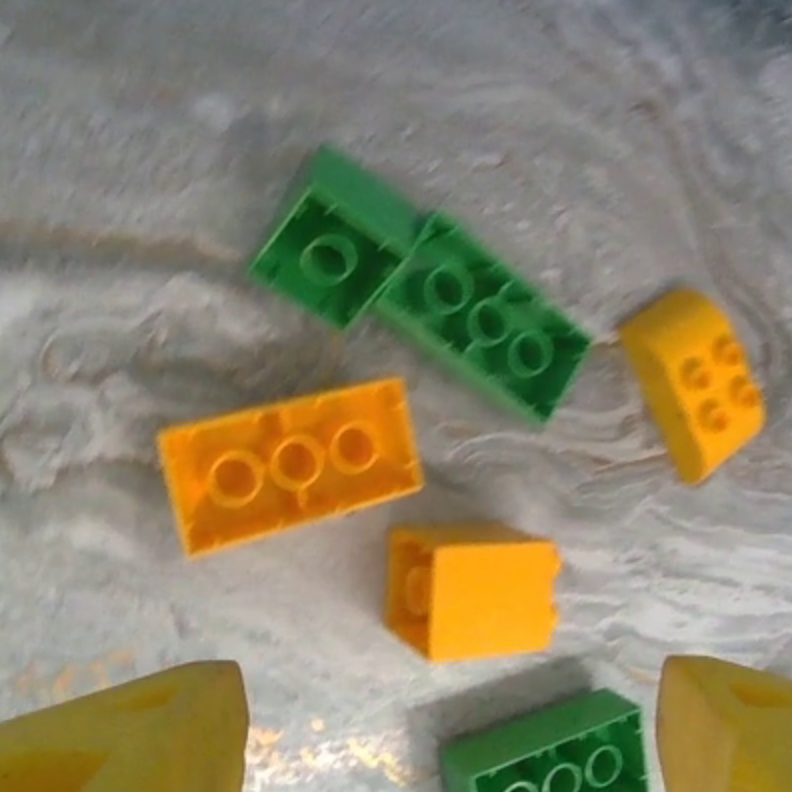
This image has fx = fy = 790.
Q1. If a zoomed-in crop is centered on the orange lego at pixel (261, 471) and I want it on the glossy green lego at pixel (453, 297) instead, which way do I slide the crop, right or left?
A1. right

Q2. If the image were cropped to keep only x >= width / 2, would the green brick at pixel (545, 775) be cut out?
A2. no

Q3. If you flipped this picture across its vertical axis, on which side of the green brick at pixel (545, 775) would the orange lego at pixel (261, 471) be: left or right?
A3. right

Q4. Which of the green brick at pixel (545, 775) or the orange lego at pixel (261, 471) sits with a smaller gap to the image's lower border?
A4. the green brick

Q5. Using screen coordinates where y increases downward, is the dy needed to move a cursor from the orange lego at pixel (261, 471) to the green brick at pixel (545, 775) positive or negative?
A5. positive

